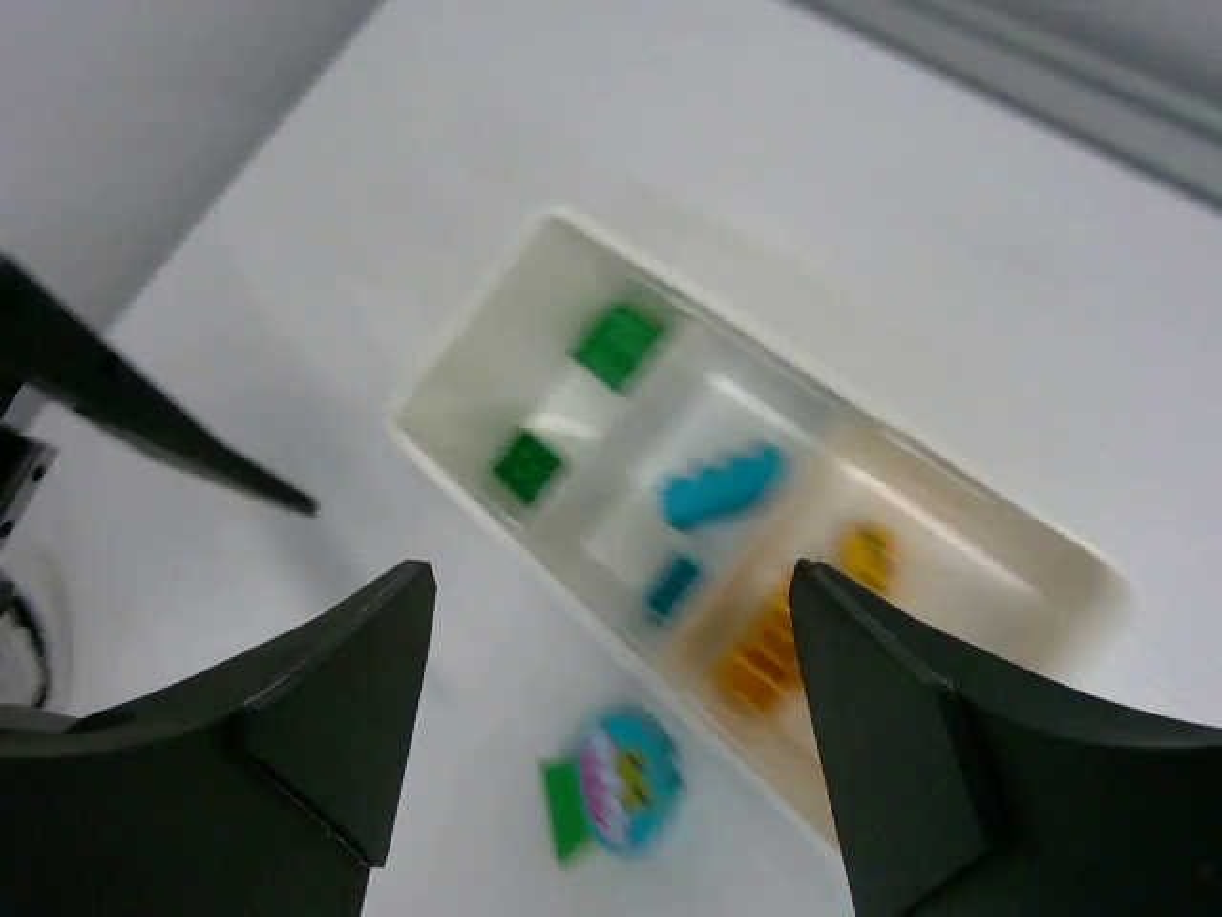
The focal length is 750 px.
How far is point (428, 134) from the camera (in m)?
0.537
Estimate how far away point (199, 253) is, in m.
0.597
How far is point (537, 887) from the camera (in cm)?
38.1
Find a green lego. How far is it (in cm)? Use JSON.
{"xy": [621, 339], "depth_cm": 42.3}
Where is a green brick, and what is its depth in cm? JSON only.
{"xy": [527, 463], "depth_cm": 41.3}
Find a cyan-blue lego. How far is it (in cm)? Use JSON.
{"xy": [728, 488], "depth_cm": 35.8}
